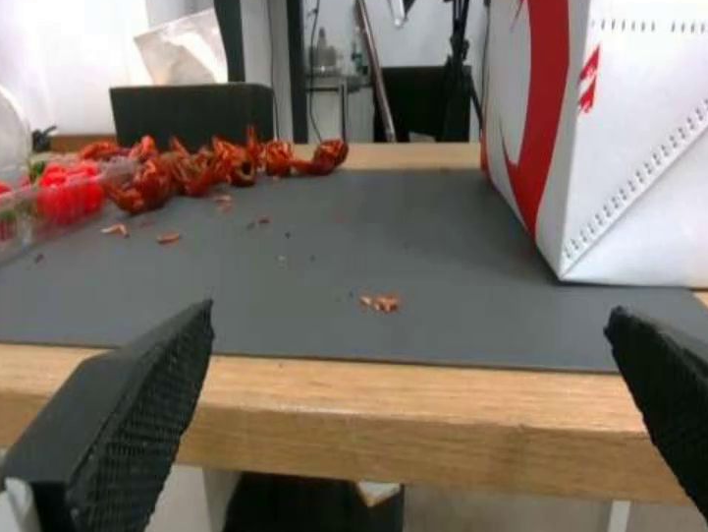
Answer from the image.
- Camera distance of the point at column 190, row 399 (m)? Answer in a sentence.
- The estimated depth of the point at column 190, row 399 from the camera is 0.107 m.
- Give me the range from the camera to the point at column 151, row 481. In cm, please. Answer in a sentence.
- The point at column 151, row 481 lies at roughly 8.9 cm from the camera.
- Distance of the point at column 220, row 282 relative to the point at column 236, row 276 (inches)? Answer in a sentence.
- Between the point at column 236, row 276 and the point at column 220, row 282, the distance is 0.4 in.
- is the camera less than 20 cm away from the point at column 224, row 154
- No
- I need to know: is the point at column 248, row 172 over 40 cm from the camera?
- Yes
